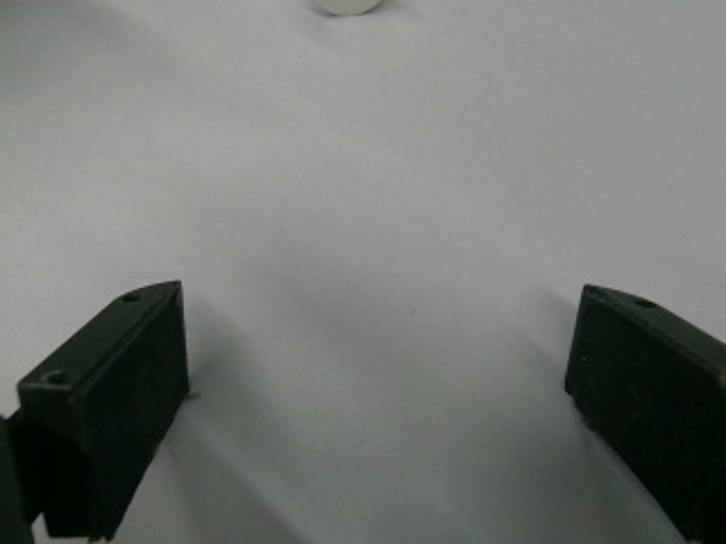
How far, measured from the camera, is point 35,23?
0.152 metres

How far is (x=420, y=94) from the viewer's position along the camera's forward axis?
5.69 inches

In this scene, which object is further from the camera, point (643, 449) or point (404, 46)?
point (404, 46)

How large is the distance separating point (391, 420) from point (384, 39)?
0.387 feet

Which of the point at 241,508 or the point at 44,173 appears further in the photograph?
the point at 44,173

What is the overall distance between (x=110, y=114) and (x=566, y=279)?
0.128 m

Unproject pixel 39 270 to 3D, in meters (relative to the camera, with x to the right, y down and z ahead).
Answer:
(-0.076, 0.000, 0.109)

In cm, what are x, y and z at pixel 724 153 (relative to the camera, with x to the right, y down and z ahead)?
(9.7, -3.2, 13.9)

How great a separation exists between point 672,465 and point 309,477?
2.28 inches

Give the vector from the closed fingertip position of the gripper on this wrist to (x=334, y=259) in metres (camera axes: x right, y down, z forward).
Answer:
(-0.008, -0.009, 0.003)

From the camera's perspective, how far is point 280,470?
0.304 feet

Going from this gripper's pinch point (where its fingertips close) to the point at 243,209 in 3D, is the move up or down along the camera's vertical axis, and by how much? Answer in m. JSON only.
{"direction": "up", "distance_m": 0.022}

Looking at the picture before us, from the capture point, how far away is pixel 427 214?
12.4 centimetres

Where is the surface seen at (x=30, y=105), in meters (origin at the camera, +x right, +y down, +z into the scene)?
(-0.096, -0.048, 0.135)

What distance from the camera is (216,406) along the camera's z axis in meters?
0.097

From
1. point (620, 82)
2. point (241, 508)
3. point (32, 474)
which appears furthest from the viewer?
point (620, 82)

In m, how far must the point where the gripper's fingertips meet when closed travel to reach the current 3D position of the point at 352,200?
0.027

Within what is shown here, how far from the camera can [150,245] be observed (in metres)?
0.114

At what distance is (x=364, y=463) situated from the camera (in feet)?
0.309

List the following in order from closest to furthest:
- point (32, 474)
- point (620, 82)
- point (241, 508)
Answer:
point (32, 474)
point (241, 508)
point (620, 82)

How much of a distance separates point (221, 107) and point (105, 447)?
0.342ft

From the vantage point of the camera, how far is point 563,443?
3.88 inches

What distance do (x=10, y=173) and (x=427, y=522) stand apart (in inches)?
5.14

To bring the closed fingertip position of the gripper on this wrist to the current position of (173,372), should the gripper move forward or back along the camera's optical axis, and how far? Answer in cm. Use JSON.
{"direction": "back", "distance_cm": 3.2}

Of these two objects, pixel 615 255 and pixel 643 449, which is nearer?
pixel 643 449

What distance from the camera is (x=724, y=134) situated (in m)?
0.143
